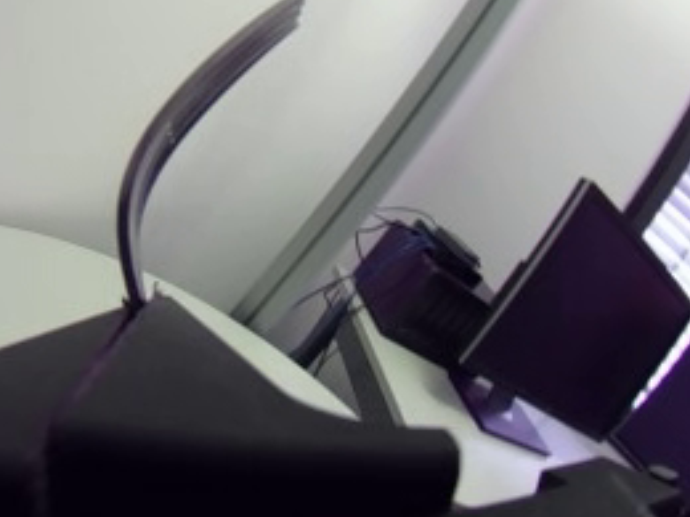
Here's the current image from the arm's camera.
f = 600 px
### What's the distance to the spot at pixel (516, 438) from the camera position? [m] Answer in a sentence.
In this image, the depth of the spot at pixel (516, 438) is roughly 1.403 metres.

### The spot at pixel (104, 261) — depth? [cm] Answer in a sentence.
In camera coordinates, the spot at pixel (104, 261) has a depth of 79.6 centimetres.

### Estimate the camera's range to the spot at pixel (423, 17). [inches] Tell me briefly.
The spot at pixel (423, 17) sits 47.6 inches from the camera.

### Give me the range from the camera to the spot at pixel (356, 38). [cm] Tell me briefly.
The spot at pixel (356, 38) sits 106.1 centimetres from the camera.

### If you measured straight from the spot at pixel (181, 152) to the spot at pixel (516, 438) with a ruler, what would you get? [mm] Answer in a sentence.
The direct distance between the spot at pixel (181, 152) and the spot at pixel (516, 438) works out to 1048 millimetres.

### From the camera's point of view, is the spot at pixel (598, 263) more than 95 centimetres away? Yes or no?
Yes.

